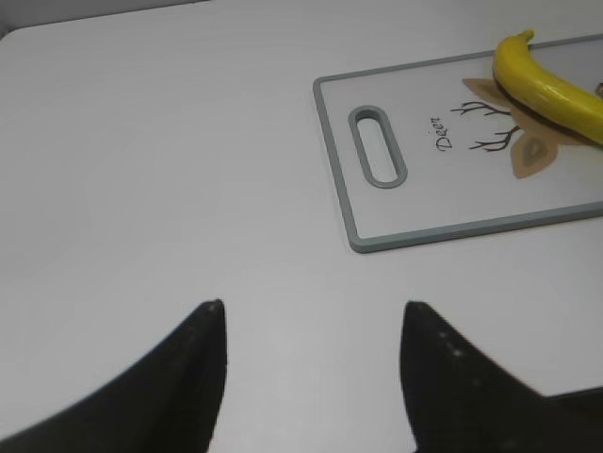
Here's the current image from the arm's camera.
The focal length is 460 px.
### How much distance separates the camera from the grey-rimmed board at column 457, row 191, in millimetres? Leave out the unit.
411

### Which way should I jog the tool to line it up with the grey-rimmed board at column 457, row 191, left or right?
right

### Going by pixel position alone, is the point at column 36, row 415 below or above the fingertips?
below

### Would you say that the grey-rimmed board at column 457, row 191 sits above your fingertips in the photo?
yes

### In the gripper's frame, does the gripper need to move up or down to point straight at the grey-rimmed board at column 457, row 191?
down

